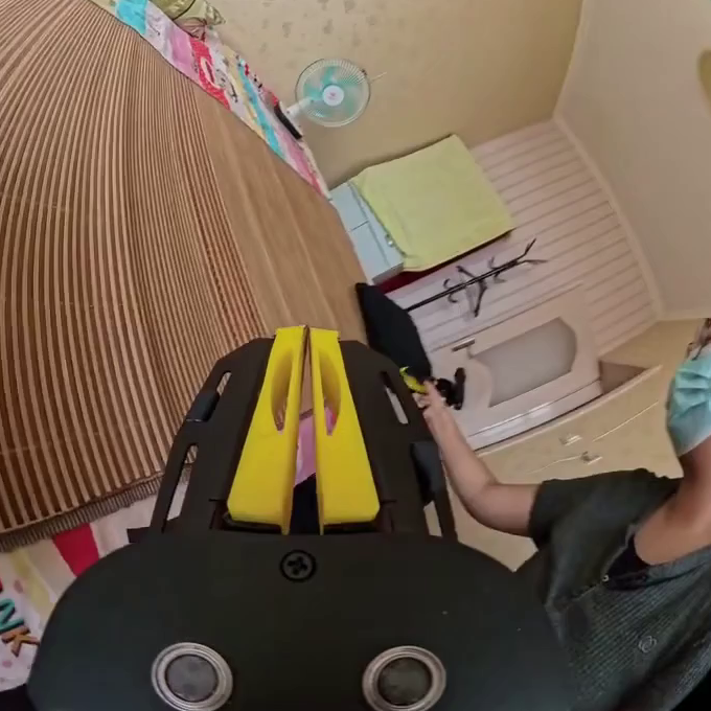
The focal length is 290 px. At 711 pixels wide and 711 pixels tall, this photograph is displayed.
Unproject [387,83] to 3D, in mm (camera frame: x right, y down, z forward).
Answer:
(265, -1654, 1336)

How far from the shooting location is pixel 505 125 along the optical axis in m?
1.941

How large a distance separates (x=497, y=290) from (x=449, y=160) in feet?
3.647

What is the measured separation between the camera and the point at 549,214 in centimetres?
210.9

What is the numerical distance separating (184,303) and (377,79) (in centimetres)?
192.2

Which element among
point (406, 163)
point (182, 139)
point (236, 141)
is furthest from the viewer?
point (406, 163)

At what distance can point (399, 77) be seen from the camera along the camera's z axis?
1315mm

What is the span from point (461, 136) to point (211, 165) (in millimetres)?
2435

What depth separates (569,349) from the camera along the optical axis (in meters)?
2.222

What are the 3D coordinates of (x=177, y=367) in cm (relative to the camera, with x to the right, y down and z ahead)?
(-16.8, 1.3, 24.6)

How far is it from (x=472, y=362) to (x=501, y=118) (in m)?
2.107

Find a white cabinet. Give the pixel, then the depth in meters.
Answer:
(367, 237), 2.117 meters

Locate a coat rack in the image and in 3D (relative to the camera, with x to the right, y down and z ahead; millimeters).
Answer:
[486,278], at (1091, -609, 2265)

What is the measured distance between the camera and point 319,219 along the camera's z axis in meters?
0.969

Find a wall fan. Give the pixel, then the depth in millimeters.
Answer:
(329, 93), 1087 millimeters

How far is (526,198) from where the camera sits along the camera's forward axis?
83.76 inches

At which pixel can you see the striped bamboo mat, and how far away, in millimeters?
(66, 274), 151 millimeters

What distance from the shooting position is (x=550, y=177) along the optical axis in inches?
80.77

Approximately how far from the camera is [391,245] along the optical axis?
2092 mm

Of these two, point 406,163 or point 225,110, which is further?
point 406,163

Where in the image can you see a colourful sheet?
[4,620]

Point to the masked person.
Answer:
(642,558)

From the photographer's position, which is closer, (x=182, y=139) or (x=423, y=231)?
(x=182, y=139)
